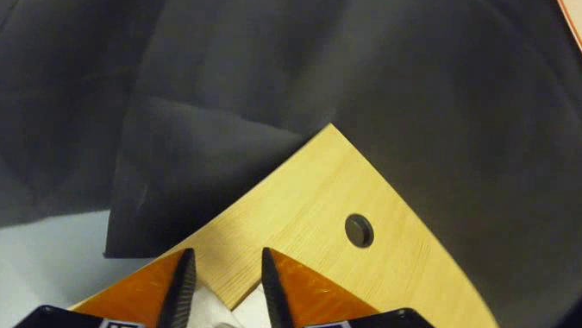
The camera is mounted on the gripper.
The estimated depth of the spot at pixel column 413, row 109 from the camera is 380mm.
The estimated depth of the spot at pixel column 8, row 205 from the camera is 399mm.
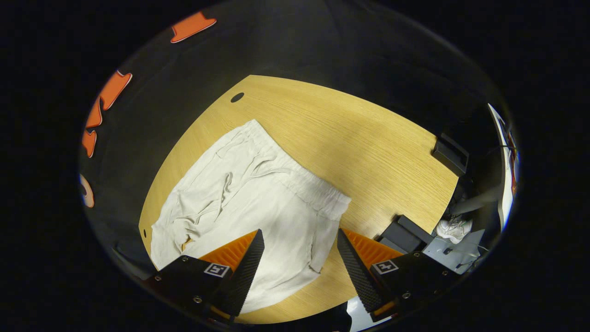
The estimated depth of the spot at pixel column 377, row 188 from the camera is 203mm.
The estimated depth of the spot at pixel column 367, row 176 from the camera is 216mm.
